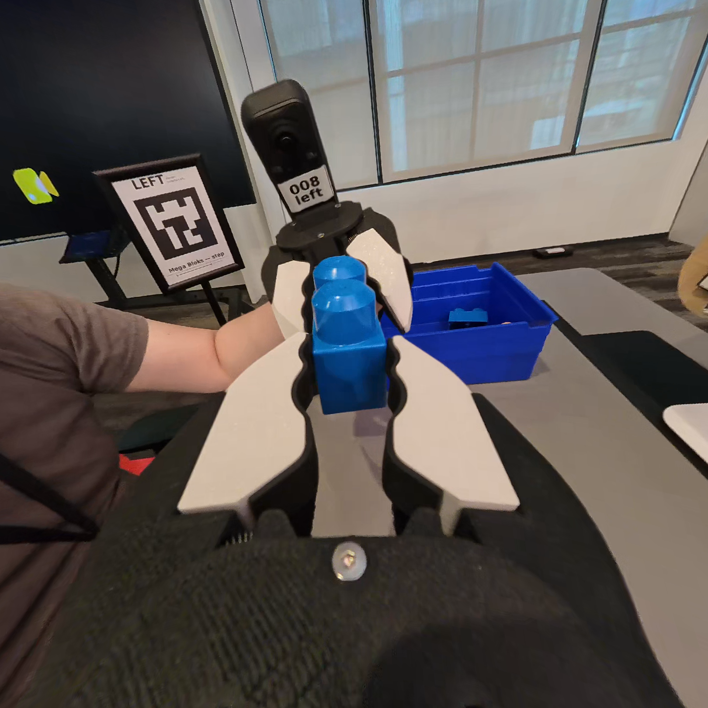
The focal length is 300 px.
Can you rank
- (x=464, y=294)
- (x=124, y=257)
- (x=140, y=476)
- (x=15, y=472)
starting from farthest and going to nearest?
(x=124, y=257)
(x=464, y=294)
(x=15, y=472)
(x=140, y=476)

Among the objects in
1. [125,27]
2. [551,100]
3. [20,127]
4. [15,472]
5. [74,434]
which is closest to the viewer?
[15,472]

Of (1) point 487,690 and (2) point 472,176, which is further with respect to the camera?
(2) point 472,176

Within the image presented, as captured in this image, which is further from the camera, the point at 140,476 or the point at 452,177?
the point at 452,177

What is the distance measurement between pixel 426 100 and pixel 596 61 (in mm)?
1182

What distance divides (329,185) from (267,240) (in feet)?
8.675

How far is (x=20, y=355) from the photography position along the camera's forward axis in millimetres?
304

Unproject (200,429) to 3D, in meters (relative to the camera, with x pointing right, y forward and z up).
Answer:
(-0.042, 0.080, -0.021)

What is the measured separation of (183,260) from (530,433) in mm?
926

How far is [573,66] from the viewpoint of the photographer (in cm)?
212.7

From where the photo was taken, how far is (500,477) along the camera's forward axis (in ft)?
0.224

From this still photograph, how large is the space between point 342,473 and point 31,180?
1.953 metres

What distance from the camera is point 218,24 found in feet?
5.884

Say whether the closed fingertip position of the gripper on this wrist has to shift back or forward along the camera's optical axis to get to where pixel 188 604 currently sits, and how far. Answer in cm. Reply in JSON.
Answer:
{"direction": "back", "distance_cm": 10.0}

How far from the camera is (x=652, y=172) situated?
237.7cm

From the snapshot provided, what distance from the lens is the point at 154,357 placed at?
0.399 m

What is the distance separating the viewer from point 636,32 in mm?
2016

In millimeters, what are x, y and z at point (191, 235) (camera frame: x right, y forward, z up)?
(-456, 832, 332)

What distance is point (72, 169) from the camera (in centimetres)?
128.7

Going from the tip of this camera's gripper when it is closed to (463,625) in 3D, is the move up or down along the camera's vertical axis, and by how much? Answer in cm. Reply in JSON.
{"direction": "down", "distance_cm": 4.6}

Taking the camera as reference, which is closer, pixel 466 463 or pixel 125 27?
pixel 466 463

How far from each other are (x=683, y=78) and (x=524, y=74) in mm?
1117

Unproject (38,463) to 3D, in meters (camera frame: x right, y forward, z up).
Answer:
(-0.328, 0.308, -0.114)

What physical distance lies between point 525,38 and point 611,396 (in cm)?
294.4

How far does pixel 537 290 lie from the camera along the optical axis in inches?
24.73

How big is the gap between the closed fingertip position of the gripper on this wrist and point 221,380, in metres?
0.380

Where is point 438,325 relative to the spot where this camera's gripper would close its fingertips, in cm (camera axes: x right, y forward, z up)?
(16.3, 42.3, 4.8)
